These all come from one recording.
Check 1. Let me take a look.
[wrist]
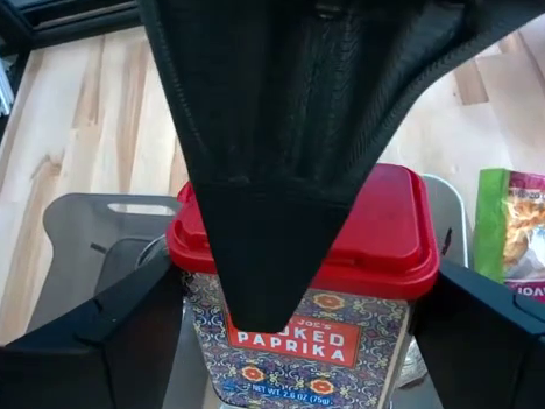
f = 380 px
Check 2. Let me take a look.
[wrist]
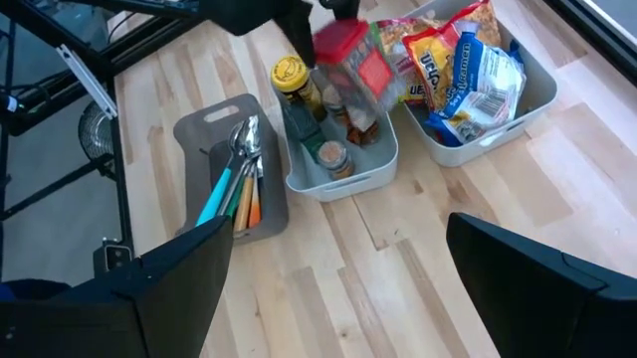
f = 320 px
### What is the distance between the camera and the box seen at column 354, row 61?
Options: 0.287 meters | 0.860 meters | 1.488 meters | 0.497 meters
0.287 meters

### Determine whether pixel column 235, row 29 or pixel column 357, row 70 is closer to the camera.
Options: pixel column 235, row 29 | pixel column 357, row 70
pixel column 235, row 29

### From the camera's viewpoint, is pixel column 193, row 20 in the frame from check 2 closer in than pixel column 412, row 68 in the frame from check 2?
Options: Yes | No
No

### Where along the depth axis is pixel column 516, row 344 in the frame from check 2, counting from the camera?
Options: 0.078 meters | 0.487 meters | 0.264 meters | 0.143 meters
0.078 meters

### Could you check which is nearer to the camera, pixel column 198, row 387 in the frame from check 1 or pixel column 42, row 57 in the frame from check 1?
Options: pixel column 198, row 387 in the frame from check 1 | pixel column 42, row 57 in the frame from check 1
pixel column 198, row 387 in the frame from check 1

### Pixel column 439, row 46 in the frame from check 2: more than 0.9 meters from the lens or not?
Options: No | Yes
No

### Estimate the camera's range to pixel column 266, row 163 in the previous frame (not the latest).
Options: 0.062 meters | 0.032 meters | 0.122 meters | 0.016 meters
0.062 meters

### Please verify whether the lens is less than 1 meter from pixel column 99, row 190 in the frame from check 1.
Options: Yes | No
Yes

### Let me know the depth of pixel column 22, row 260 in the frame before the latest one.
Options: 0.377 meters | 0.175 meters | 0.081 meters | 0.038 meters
0.377 meters

